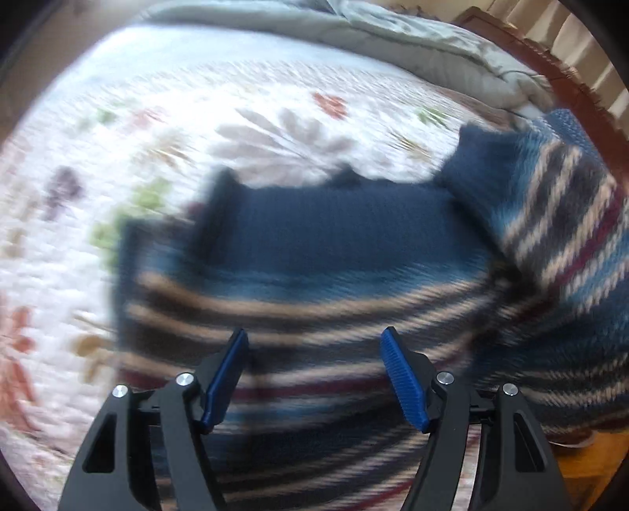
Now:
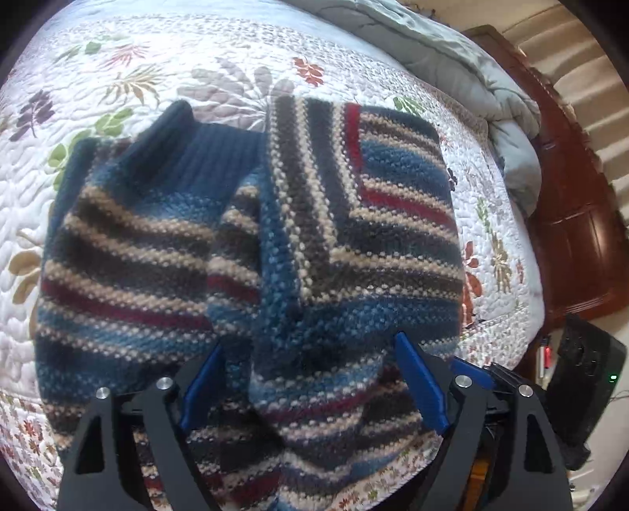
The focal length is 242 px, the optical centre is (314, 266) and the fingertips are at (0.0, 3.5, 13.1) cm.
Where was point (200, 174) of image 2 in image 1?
[262, 245]
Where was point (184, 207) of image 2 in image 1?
[254, 282]
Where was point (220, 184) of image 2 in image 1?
[283, 252]
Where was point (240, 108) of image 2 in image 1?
[274, 160]
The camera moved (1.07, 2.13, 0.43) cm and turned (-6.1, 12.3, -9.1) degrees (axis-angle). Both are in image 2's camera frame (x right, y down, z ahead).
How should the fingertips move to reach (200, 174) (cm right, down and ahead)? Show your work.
Same point in image 1: (262, 245)
Lens distortion: too large to triangulate
Depth ≈ 13.1 cm
Right of the camera ≈ -7.1 cm
Down from the camera ≈ -5.8 cm
From the fingertips = (right, down, depth) - fingertips = (-7.1, -5.8, 13.1) - (0.0, 3.5, 13.1) = (-7.1, -9.3, 0.0) cm
Between the fingers? no
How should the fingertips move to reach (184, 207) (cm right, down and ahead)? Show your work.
Same point in image 1: (254, 282)
Lens distortion: too large to triangulate
Depth ≈ 12.0 cm
Right of the camera ≈ -7.4 cm
Down from the camera ≈ -3.4 cm
From the fingertips = (right, down, depth) - fingertips = (-7.4, -3.4, 12.0) - (0.0, 3.5, 13.1) = (-7.4, -6.9, -1.1) cm
Between the fingers? no
